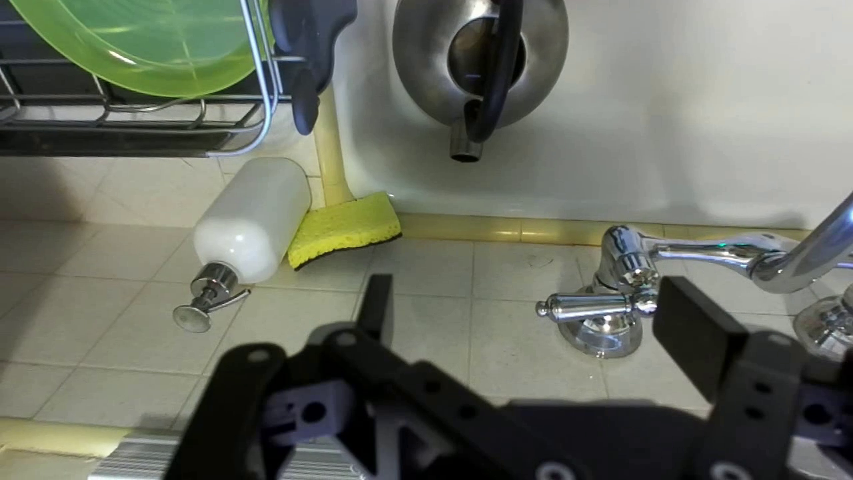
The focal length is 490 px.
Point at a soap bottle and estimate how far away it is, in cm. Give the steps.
Location: (244, 232)
Endpoints: (201, 218), (275, 271)
Span in pixels = sqrt((275 - 201)^2 + (271 - 218)^2) = 91 px
Real span: about 7.6 cm
Depth = focal length * real span / span in pixels = 490 * 7.6 / 91 = 40.9 cm
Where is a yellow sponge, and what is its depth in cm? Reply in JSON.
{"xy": [356, 224], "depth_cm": 49.4}
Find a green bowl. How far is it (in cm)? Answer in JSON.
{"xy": [164, 47], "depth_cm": 37.8}
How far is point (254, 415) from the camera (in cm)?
8.9
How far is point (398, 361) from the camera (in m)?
0.102
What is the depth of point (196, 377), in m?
0.400
